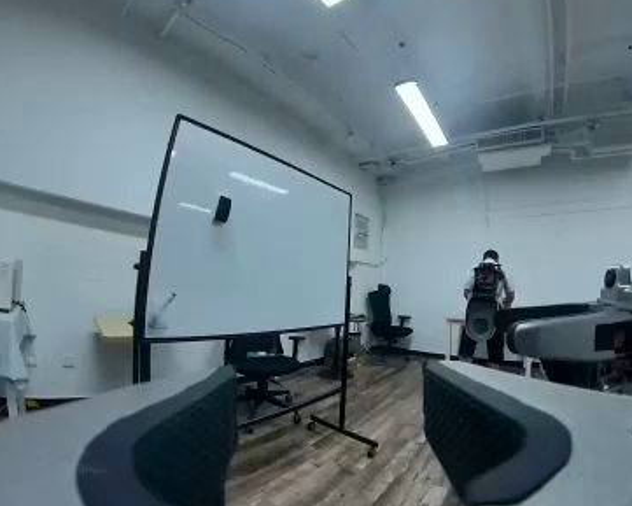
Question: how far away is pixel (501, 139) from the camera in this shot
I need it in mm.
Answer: 2821 millimeters

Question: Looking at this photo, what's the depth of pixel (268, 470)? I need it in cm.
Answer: 129 centimeters

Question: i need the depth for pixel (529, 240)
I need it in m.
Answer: 3.18 meters

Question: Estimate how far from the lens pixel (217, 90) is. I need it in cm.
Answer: 232 centimeters

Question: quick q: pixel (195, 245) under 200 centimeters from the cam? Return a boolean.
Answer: true

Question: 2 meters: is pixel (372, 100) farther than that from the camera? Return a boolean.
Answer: true

